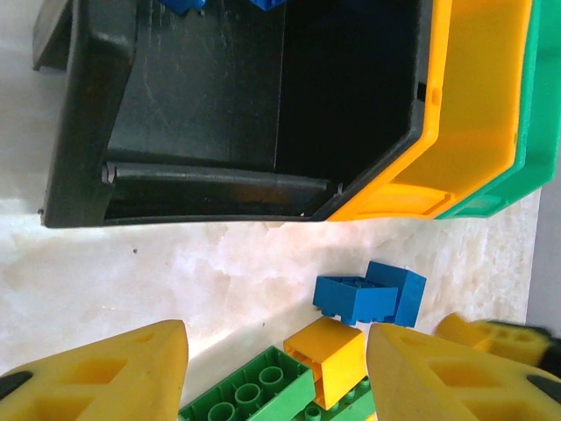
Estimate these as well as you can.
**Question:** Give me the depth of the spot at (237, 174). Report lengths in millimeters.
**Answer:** 122 millimeters, roughly.

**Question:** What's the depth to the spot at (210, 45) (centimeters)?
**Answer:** That's 15.6 centimeters.

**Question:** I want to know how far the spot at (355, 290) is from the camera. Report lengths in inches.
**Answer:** That's 8.0 inches.

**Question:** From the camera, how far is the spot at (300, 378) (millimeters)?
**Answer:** Looks like 176 millimeters.

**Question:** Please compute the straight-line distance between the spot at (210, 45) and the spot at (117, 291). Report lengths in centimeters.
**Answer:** Straight line: 11.6 centimeters.

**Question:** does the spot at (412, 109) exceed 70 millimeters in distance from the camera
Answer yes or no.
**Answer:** yes

